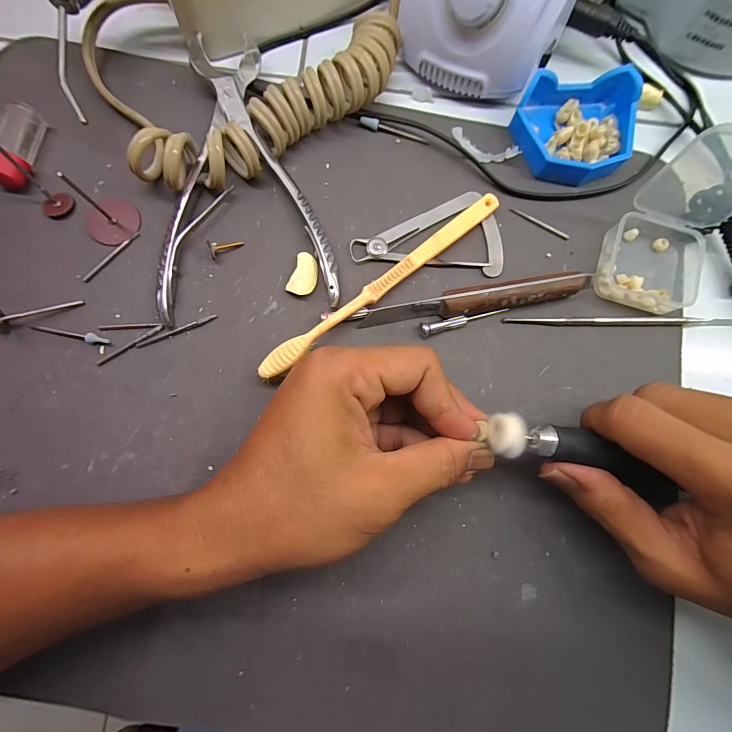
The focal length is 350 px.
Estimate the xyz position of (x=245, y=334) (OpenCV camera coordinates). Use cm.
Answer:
(-7.3, -1.9, 21.4)

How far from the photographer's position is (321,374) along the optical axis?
146 mm

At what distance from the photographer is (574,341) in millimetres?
230

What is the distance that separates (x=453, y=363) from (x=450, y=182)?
0.407 feet

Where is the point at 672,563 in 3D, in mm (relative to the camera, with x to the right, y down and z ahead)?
(137, 88, 158)

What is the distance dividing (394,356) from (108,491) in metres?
0.18

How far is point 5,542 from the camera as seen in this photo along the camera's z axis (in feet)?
0.47

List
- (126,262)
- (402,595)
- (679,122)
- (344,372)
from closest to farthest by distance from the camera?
(344,372), (402,595), (126,262), (679,122)

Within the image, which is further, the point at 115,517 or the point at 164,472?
the point at 164,472

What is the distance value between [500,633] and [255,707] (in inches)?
5.54

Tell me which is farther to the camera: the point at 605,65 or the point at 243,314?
the point at 605,65

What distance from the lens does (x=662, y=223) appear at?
231mm

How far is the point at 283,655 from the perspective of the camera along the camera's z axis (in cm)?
19.7

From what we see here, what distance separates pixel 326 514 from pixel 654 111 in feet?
1.17

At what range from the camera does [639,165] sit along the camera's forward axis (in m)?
0.25

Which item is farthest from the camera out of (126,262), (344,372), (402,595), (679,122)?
(679,122)

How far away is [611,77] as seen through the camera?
235mm

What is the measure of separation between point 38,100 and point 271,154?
0.538 ft

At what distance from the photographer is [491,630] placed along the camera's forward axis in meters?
0.20

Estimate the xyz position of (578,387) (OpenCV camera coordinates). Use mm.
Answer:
(134, 13, 225)

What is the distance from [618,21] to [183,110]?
296 millimetres

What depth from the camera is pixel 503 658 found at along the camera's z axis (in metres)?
0.20

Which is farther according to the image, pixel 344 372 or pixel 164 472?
pixel 164 472
